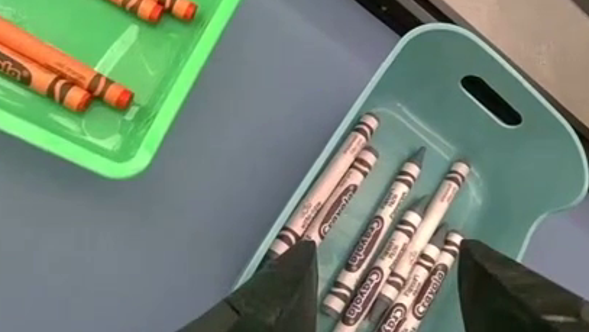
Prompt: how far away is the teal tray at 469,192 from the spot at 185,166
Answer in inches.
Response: 5.4 in

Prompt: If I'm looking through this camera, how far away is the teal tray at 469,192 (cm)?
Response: 22.9 cm

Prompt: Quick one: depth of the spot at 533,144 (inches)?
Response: 7.9 in

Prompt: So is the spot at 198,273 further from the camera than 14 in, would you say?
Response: no

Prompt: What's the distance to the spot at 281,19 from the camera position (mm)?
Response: 225 mm

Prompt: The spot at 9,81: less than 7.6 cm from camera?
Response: no

